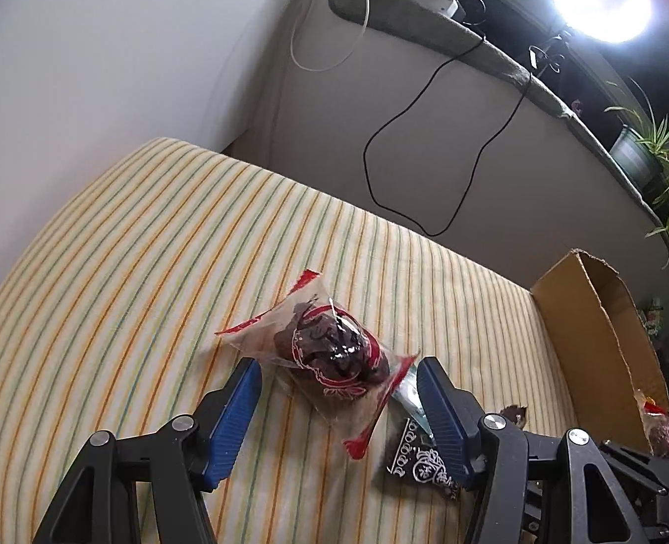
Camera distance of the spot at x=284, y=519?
8.5 centimeters
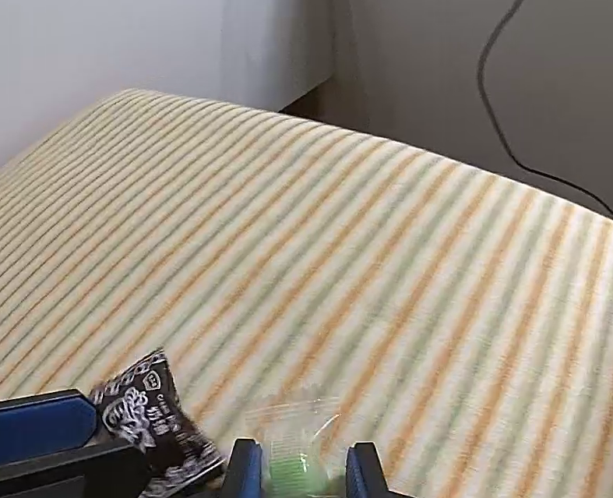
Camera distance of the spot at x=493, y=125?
48.8 centimeters
